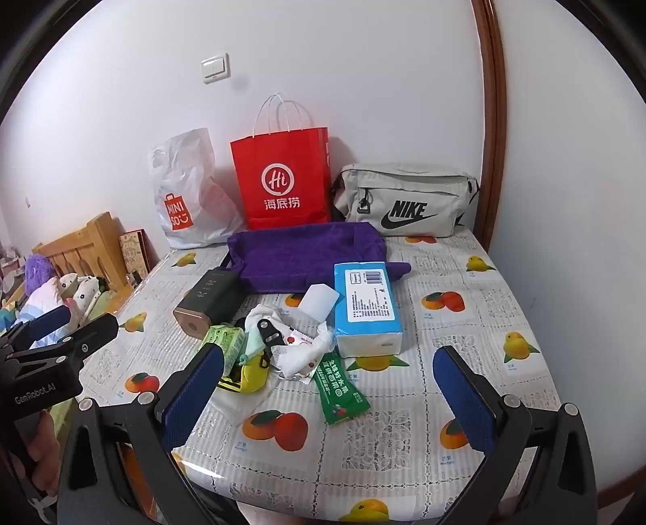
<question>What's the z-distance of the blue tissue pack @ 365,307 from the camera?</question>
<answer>The blue tissue pack @ 365,307 sits about 0.343m away.</answer>
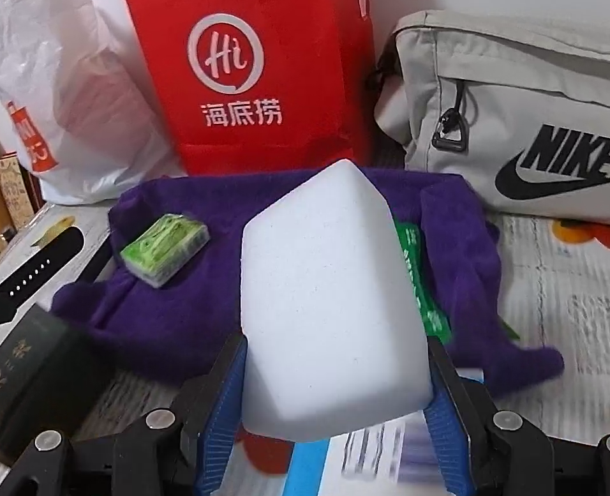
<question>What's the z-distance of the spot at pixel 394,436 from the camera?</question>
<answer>The spot at pixel 394,436 sits about 0.161m away.</answer>
